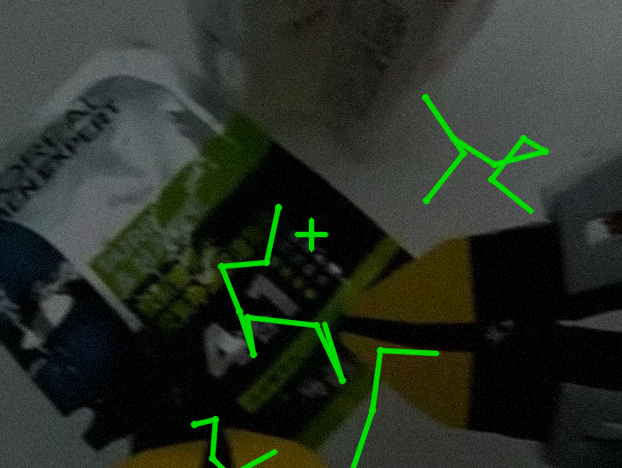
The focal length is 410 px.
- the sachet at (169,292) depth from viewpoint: 11.9cm
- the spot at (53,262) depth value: 11.5cm
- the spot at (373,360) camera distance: 11.1cm
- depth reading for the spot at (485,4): 8.9cm
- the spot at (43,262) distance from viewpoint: 11.4cm
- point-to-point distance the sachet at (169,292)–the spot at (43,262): 4.5cm
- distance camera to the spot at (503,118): 15.8cm
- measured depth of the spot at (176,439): 11.0cm
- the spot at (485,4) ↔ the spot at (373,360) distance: 10.1cm
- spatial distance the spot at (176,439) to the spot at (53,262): 7.1cm
